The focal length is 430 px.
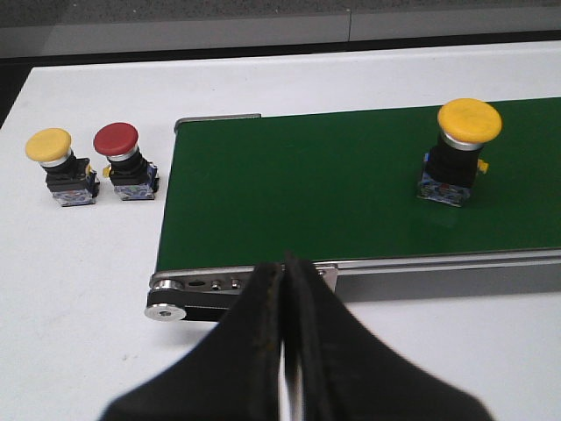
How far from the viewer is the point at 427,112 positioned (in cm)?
38.6

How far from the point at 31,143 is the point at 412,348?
35.9 cm

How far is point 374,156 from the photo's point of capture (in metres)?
0.358

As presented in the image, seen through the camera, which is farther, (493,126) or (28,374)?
(28,374)

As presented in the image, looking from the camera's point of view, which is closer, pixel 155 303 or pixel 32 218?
pixel 155 303

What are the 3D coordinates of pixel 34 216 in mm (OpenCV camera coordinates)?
(-240, 25, 422)

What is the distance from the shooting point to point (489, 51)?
0.545 m

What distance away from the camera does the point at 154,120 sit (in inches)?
19.60

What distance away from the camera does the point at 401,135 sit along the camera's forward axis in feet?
1.215

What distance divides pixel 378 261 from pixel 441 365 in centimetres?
9.7

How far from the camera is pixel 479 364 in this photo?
1.049ft

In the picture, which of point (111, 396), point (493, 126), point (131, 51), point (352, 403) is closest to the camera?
point (352, 403)

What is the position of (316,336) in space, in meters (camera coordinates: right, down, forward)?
(0.006, 0.026, 0.078)

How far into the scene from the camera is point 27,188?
0.444 m

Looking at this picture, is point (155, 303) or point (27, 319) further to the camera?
point (27, 319)

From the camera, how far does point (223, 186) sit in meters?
0.347

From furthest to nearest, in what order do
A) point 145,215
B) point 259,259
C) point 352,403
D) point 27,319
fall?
point 145,215 > point 27,319 > point 259,259 > point 352,403

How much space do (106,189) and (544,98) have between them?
42.5cm

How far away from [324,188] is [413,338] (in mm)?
134

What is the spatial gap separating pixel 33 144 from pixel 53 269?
0.111 m

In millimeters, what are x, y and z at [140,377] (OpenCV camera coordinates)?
(-106, 141, 327)

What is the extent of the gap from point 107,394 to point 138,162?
0.193 m

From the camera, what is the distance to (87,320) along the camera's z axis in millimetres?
355
